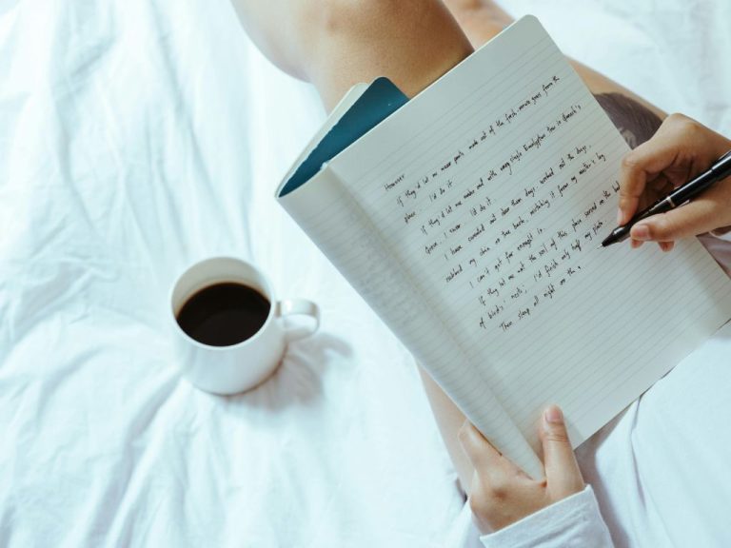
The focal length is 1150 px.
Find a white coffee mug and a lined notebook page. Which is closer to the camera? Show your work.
White coffee mug: pixel (246, 352), depth ~ 88.6 cm
Lined notebook page: pixel (400, 303), depth ~ 70.6 cm
Depths: 70.6 < 88.6
Closer to the camera: lined notebook page
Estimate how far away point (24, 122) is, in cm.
102.5
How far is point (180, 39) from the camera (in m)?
1.098
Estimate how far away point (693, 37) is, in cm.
111.2
